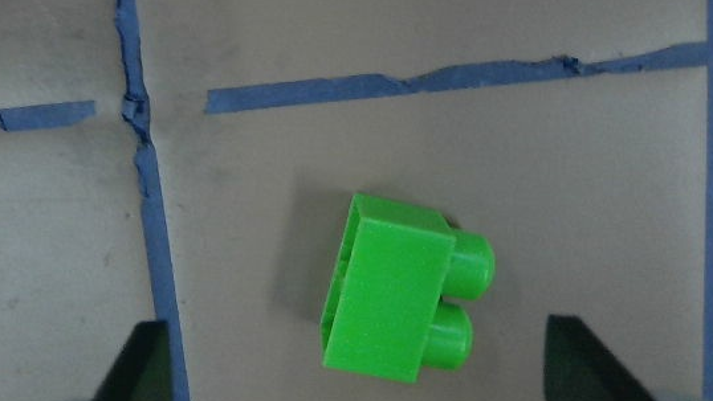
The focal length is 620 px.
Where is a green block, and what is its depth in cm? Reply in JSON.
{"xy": [387, 323], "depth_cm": 23.6}
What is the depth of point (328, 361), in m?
0.239
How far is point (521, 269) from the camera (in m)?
0.269
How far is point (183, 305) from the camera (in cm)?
27.2
